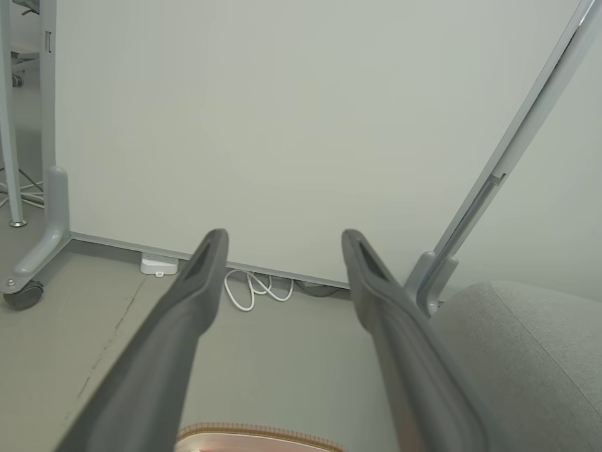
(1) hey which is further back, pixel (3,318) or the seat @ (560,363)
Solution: The more distant is pixel (3,318).
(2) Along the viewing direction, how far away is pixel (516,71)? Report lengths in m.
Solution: Depth: 0.634 m.
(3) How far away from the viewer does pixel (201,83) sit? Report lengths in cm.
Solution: That's 59.1 cm.
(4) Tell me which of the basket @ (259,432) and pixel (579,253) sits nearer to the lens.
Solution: That would be the basket @ (259,432).
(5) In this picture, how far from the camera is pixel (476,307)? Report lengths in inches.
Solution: The camera is 22.9 in from pixel (476,307).
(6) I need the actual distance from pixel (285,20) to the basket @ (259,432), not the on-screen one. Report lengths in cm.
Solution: Somewhere around 67.6 cm.
